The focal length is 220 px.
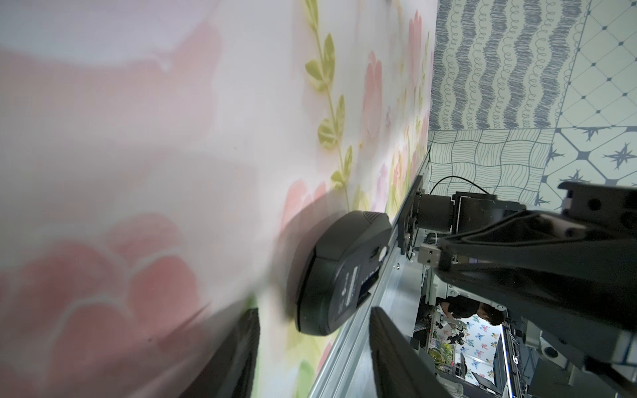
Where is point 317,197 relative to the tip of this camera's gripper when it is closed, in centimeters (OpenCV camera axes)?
(0.2, -4.8, 4.0)

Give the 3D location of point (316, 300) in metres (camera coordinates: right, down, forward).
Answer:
(0.001, 0.047, 0.104)

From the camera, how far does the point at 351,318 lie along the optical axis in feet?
0.711

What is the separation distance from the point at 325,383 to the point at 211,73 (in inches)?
8.41

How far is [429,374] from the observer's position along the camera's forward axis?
62 mm

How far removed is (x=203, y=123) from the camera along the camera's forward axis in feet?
0.232

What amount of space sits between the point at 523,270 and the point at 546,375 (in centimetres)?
86.8

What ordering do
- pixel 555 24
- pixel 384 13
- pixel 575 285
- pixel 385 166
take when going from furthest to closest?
pixel 555 24 → pixel 385 166 → pixel 384 13 → pixel 575 285

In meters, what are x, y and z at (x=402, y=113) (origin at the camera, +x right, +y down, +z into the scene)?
(0.122, -0.105, 0.310)

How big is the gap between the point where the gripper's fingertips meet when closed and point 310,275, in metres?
0.017

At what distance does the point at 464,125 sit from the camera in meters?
0.622

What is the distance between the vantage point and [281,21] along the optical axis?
9.5 centimetres

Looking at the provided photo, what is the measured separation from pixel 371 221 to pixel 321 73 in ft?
0.280

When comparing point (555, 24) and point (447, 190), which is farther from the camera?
point (447, 190)

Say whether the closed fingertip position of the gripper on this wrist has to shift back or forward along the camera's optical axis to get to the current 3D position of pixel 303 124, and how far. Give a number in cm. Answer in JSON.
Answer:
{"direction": "forward", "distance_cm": 2.1}

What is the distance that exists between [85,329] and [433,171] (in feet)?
2.602

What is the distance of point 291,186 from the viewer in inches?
4.47

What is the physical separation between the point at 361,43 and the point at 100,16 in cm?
16.0

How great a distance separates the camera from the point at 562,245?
0.372ft

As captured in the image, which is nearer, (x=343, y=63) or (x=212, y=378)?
(x=212, y=378)

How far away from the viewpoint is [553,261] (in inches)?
4.54

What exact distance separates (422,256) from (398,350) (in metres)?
0.089

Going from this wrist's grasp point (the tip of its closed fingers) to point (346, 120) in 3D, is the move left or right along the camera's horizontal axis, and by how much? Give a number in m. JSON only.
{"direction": "right", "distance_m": 0.023}

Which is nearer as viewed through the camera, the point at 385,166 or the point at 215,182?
the point at 215,182

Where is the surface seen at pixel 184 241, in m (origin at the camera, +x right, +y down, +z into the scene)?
(-0.040, 0.014, 0.070)

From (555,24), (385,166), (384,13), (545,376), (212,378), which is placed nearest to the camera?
(212,378)

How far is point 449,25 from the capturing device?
561 mm
